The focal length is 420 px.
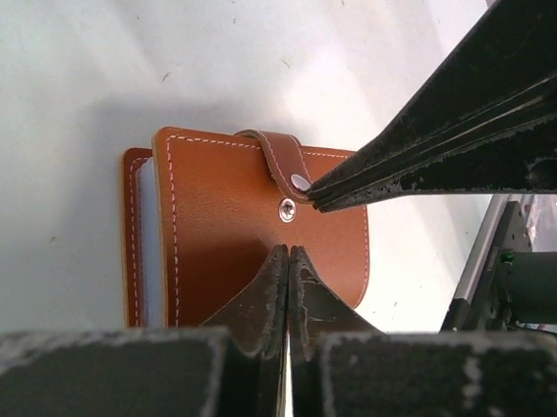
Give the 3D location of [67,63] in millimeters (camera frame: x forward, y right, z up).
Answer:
(132, -65, 45)

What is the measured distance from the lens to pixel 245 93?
0.184 metres

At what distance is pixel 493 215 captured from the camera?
394 millimetres

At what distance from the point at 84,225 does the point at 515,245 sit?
40.0 cm

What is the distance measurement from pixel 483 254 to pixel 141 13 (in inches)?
13.03

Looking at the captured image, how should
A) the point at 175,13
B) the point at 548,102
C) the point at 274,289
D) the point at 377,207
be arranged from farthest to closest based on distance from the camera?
the point at 377,207 → the point at 175,13 → the point at 274,289 → the point at 548,102

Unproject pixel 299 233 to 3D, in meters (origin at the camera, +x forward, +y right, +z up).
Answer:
(0.156, 0.008, -0.009)

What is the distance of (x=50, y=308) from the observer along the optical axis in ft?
0.399

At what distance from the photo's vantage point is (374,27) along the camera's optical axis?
0.895ft

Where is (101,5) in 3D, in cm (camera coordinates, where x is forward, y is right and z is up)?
(14.1, -5.9, 6.8)

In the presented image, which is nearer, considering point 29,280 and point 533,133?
point 533,133

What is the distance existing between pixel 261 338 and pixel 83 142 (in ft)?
0.309

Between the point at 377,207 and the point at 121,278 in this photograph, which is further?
the point at 377,207

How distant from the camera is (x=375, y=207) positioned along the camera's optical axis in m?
0.250

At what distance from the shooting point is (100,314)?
13.1 centimetres

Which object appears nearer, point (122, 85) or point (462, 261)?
point (122, 85)

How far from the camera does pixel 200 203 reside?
127 mm

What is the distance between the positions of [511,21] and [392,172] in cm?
4.7

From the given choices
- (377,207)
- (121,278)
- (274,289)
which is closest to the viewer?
(274,289)

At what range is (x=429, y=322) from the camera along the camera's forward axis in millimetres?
285

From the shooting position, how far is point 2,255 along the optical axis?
11.5 cm

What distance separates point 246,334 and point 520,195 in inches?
18.52
